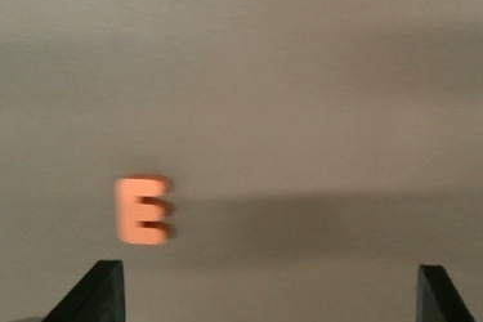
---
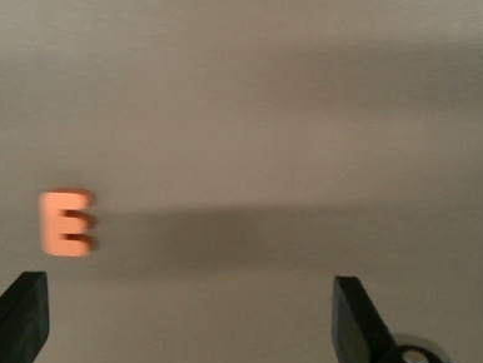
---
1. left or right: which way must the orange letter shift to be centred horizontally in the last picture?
Right
